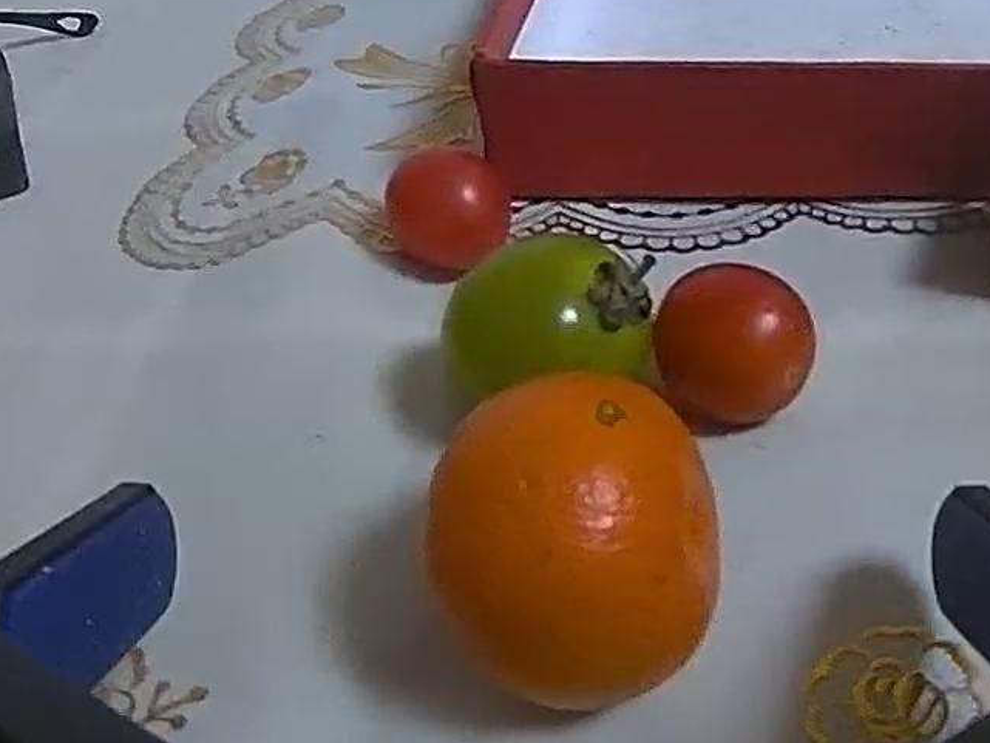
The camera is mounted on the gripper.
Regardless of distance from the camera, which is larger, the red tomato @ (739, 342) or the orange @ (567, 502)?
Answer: the orange
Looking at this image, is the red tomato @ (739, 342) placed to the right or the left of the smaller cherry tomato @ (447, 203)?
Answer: right
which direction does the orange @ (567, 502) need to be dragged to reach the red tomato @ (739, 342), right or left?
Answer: right
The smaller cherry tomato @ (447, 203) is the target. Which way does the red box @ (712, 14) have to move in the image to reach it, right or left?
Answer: left
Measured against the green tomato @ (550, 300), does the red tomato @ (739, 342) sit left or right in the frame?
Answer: right
